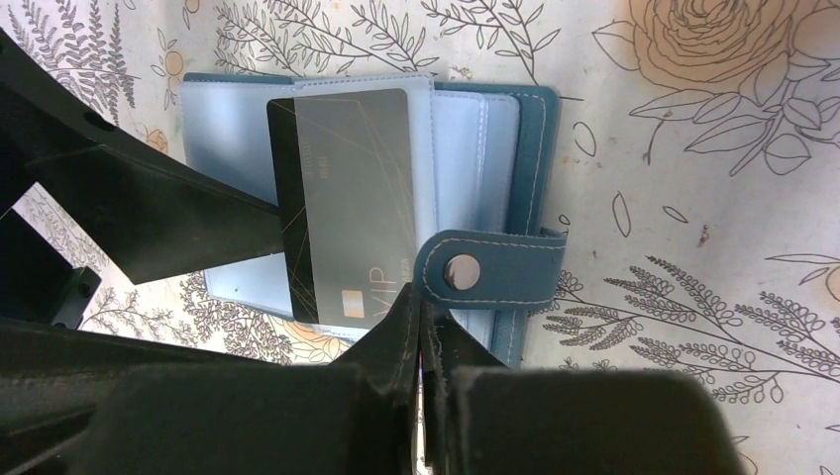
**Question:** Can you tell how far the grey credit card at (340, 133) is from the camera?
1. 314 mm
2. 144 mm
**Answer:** 2.

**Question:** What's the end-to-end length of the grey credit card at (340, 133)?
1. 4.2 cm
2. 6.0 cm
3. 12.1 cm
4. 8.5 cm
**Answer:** 4.

